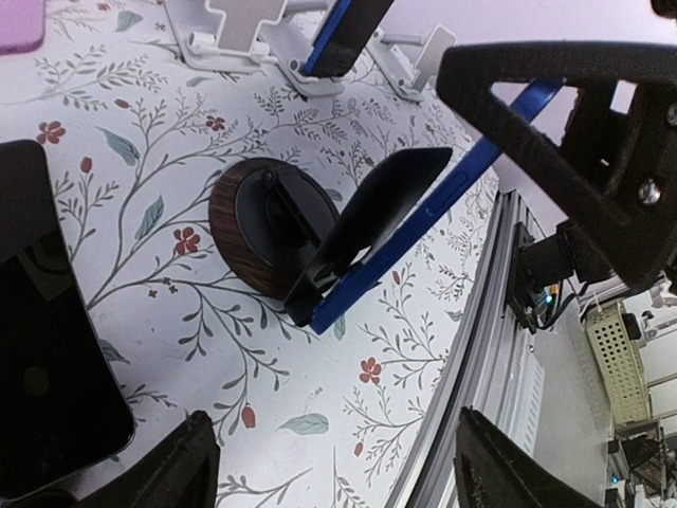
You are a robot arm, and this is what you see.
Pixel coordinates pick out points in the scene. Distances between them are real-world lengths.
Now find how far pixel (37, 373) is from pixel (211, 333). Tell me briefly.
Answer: About 0.082 metres.
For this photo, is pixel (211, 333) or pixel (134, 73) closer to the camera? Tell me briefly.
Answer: Pixel (211, 333) sits closer.
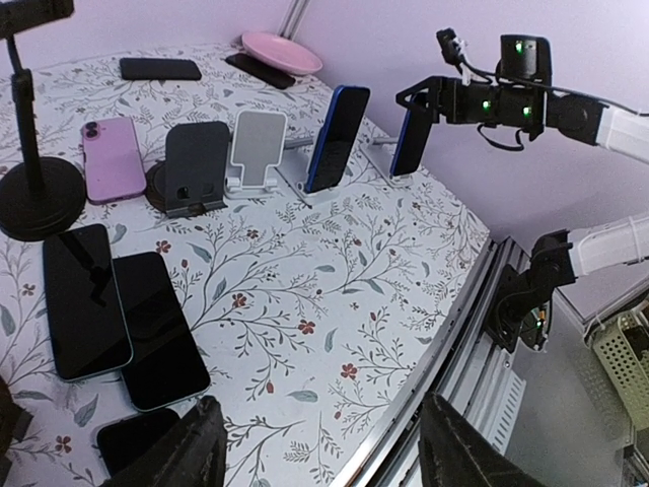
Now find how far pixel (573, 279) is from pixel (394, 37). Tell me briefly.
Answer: About 0.591 metres.
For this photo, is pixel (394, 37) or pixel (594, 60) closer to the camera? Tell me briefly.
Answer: Pixel (594, 60) sits closer.
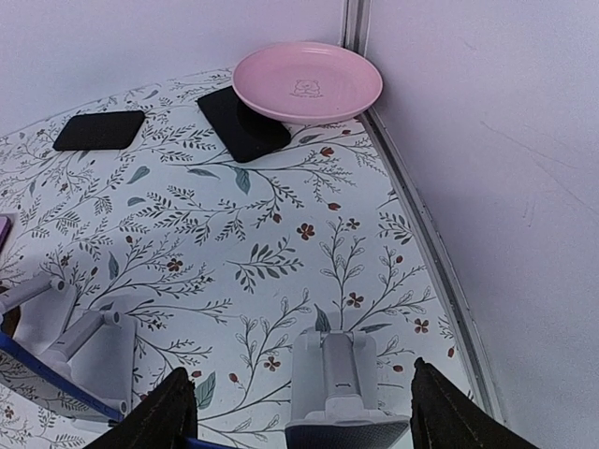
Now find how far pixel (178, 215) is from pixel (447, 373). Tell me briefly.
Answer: About 0.292 metres.
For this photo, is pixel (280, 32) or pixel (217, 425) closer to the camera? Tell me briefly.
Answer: Pixel (217, 425) sits closer.
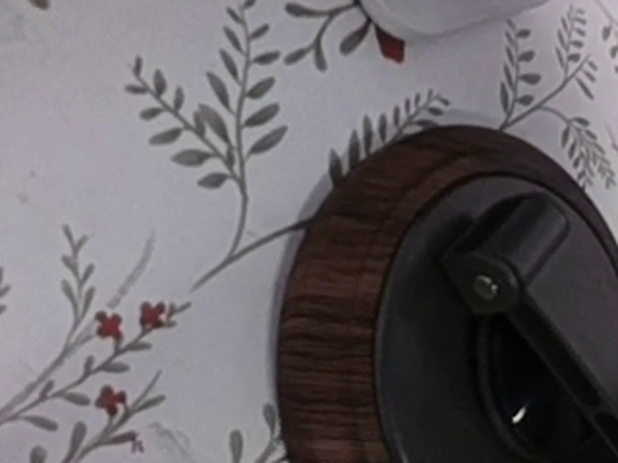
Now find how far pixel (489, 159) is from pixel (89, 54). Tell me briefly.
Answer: About 0.072 metres.
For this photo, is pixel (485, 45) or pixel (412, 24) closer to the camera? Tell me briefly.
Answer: Pixel (412, 24) sits closer.
